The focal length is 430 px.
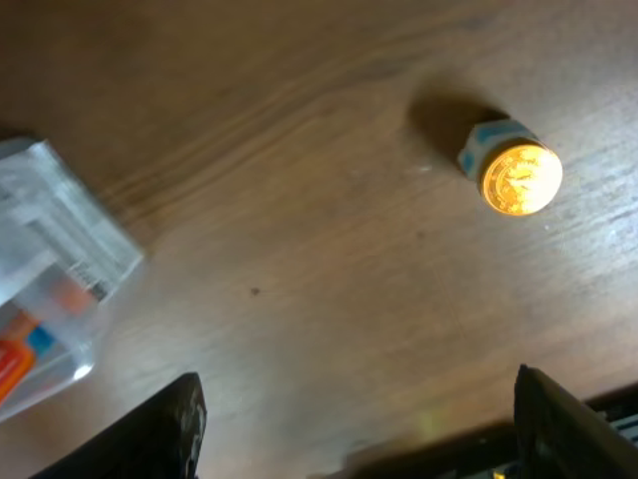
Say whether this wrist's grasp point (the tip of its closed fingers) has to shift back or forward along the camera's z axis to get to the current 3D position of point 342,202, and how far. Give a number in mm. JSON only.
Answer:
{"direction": "forward", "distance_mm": 187}

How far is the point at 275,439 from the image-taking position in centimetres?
40.1

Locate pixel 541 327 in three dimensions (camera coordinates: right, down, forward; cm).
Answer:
(16.8, 6.7, 31.6)

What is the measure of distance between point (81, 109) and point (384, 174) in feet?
0.622

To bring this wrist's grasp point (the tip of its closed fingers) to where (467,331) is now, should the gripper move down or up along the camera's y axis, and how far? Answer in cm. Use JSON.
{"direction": "down", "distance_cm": 3.6}

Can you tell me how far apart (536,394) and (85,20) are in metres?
0.281

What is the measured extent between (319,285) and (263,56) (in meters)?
0.157

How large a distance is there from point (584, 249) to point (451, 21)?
17.4 centimetres

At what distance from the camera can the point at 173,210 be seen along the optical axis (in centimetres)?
29.6

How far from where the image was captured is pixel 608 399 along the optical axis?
34.6 centimetres

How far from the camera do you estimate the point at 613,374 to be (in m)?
0.333

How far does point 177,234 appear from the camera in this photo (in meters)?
0.304

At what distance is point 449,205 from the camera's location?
276 mm

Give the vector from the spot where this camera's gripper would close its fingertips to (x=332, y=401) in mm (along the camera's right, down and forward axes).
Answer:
(7, 104, 276)

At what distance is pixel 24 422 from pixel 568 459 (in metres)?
0.490

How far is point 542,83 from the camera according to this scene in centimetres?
23.6

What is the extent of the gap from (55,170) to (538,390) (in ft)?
0.932

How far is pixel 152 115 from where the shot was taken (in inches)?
10.46

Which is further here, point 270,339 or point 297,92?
point 270,339

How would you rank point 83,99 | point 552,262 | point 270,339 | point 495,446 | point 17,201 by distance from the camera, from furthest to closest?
point 495,446
point 270,339
point 552,262
point 83,99
point 17,201

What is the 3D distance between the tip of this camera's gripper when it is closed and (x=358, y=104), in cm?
19.4

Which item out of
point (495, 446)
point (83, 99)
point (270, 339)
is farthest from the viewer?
point (495, 446)

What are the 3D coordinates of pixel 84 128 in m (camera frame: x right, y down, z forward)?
(-0.145, -0.069, 0.274)

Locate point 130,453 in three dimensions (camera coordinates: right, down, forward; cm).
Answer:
(-2.9, 3.2, 6.7)

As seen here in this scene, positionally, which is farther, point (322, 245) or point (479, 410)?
point (479, 410)

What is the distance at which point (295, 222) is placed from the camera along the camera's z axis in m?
0.292

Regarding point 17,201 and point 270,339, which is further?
point 270,339
